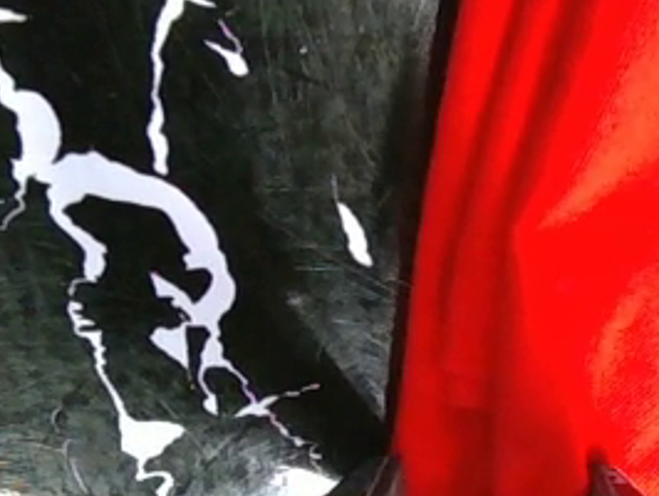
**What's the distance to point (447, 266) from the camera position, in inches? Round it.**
5 inches

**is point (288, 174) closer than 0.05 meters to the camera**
no

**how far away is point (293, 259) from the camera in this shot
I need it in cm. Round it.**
13 centimeters

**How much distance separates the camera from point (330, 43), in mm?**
114 millimeters

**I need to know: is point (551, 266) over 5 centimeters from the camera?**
yes

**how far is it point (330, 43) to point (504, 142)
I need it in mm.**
23 millimeters

